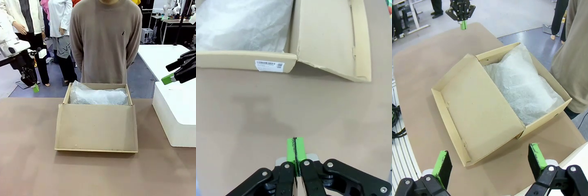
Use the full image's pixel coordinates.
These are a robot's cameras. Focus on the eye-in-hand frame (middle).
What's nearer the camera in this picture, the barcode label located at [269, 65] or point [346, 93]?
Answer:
the barcode label located at [269, 65]
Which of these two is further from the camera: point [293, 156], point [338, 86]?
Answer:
point [338, 86]
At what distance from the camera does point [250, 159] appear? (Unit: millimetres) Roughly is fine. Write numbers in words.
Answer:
three hundred nineteen millimetres
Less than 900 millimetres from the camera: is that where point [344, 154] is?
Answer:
yes
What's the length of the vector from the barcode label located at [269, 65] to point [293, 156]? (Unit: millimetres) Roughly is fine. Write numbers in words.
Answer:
one hundred seventy-seven millimetres
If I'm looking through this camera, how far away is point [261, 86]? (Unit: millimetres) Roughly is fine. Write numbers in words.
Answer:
three hundred twenty-eight millimetres
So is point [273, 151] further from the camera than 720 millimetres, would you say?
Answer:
no
